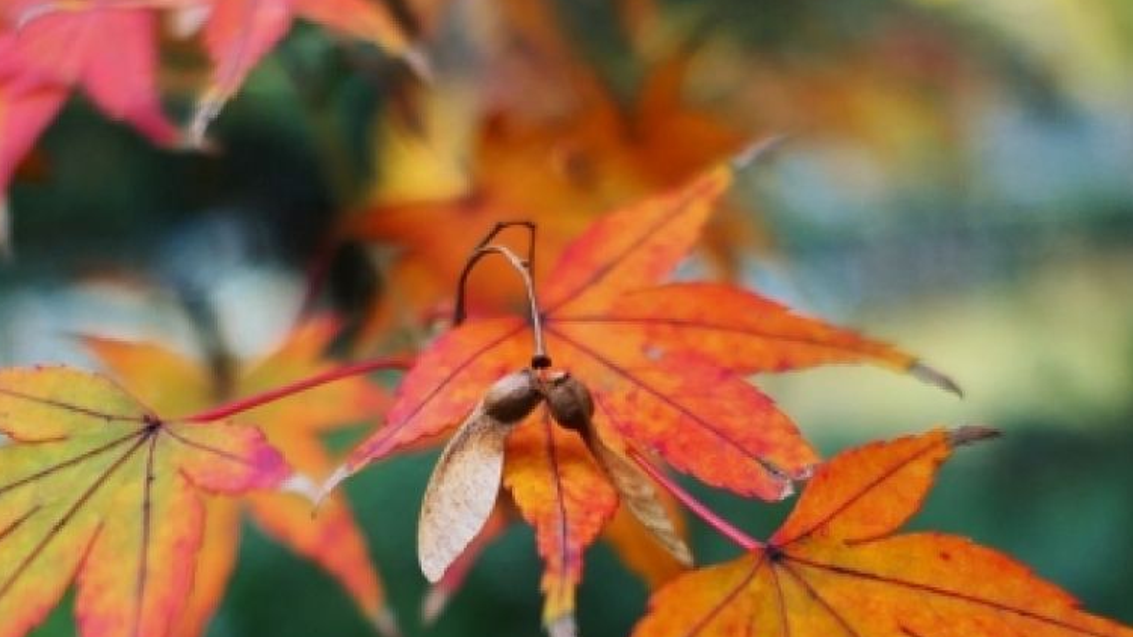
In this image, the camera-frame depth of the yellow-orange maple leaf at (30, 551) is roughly 161 millimetres.
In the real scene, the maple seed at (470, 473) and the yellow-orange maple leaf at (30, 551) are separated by 36 millimetres, point to point.
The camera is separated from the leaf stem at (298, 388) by 162 millimetres.
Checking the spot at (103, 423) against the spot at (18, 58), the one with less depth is the spot at (103, 423).
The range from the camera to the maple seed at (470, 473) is 148 millimetres.
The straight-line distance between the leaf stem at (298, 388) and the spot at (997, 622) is 54 millimetres.
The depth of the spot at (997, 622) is 152 millimetres.
